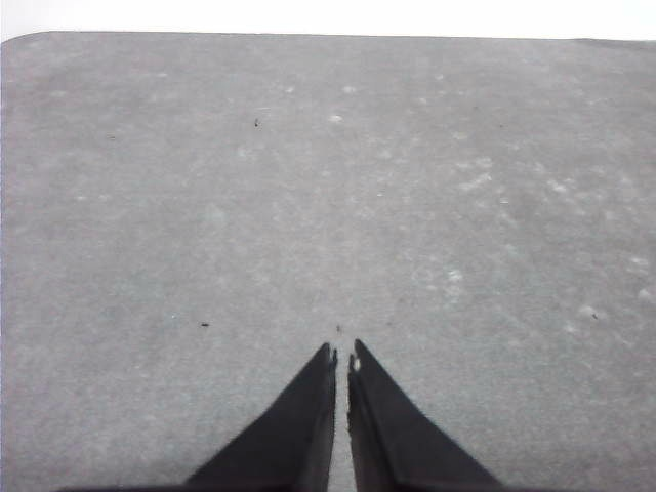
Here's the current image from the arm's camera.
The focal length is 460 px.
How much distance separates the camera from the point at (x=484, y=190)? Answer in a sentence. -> Relative to the camera, the point at (x=484, y=190) sits at a depth of 374 mm.
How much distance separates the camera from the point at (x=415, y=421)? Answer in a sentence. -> Relative to the camera, the point at (x=415, y=421) sits at a depth of 86 mm.
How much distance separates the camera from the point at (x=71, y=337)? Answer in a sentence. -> Relative to the camera, the point at (x=71, y=337) sits at a depth of 249 mm.
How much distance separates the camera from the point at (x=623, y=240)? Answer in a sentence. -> Relative to the camera, the point at (x=623, y=240) sits at a depth of 329 mm.
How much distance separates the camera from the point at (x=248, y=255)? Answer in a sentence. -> Relative to the camera, the point at (x=248, y=255) sits at a depth of 304 mm.
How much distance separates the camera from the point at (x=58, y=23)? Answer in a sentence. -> Relative to the camera, the point at (x=58, y=23) sits at a depth of 647 mm.
